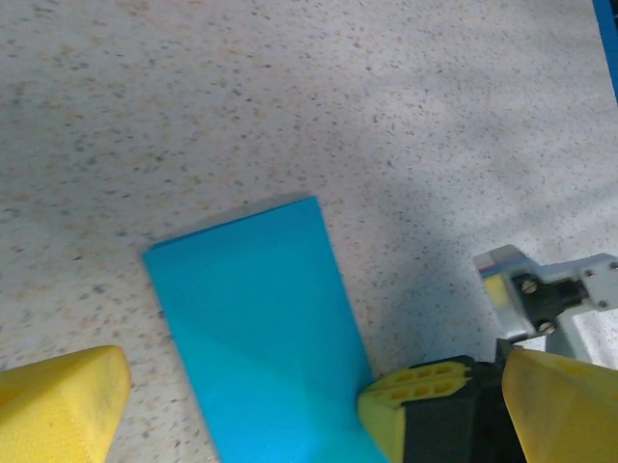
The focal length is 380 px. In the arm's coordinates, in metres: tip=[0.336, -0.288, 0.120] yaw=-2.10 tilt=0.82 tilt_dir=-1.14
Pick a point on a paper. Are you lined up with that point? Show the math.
Paper: pixel (256, 319)
Spot straight below the gripper: (200, 332)
Error right in the image ≈ 0.029 m
Error up in the image ≈ 0.006 m
Image right, in the arm's axes = (cos(yaw), sin(yaw)) = (cos(-2.10), sin(-2.10)) = (-0.505, -0.863)
Image up, in the arm's axes = (-sin(yaw), cos(yaw)) = (0.863, -0.505)
Move = error right × image right + error up × image up = 0.029 × (-0.505, -0.863) + 0.006 × (0.863, -0.505) = (-0.009, -0.028) m
Goal = tip + move = (0.336, -0.288) + (-0.009, -0.028) = (0.327, -0.316) m
Length of the move = √((-0.009)² + (-0.028)²) = 0.029 m
Lined up (within 0.02 m)? 0.029 ≥ 0.02, so no
